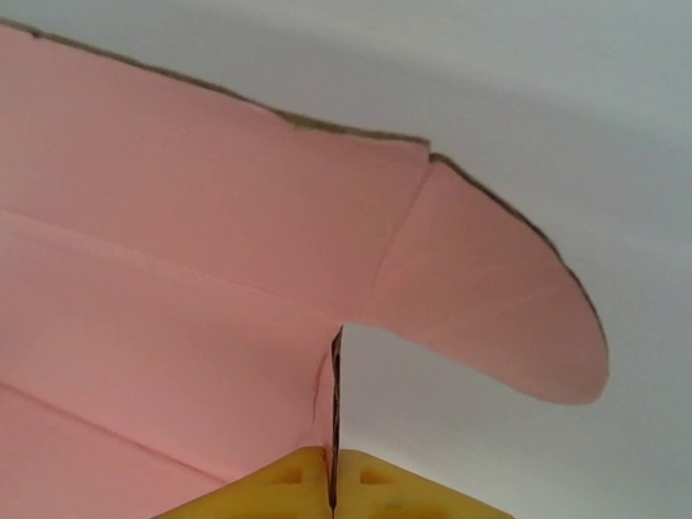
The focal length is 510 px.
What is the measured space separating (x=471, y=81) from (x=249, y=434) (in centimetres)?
19.1

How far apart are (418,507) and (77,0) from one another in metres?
0.328

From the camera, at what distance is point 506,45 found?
0.851ft

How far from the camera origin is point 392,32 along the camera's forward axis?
0.266 metres

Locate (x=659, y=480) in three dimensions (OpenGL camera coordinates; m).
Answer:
(0.115, -0.081, -0.187)

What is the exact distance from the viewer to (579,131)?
240 millimetres

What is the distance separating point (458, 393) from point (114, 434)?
14.1 centimetres

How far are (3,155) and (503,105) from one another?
24.2 cm

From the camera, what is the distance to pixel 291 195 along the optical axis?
23.0 centimetres

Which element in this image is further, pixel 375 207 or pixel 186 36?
pixel 186 36

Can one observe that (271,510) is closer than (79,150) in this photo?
Yes

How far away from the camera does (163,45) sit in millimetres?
273

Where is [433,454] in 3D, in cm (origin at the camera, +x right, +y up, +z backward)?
(3.3, -7.5, -19.4)

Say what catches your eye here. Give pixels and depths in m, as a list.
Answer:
- paper box (140, 292): 0.214 m

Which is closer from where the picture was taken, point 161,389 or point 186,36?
point 161,389

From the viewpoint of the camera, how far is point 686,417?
0.194 m

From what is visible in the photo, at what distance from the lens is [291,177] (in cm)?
23.4

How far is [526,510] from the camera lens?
18.6cm
